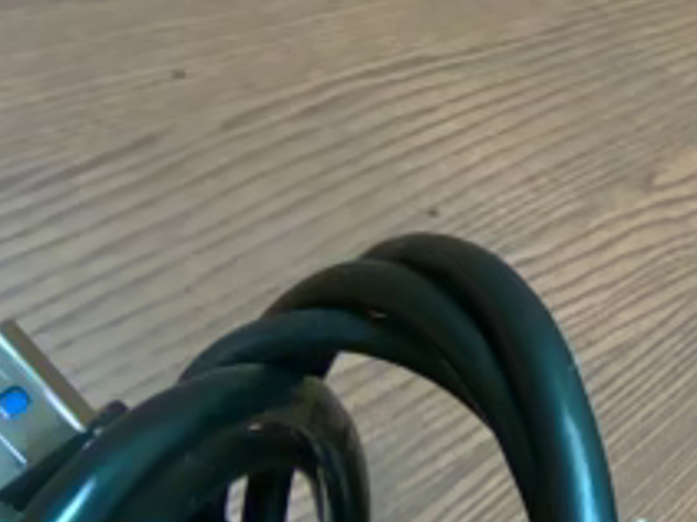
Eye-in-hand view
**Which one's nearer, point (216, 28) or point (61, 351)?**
Point (61, 351) is nearer the lens.

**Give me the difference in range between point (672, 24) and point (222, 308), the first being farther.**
About 24.6 cm further away.

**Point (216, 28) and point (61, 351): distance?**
Estimated: 19.3 cm.

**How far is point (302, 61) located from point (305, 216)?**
Close to 9.8 cm.

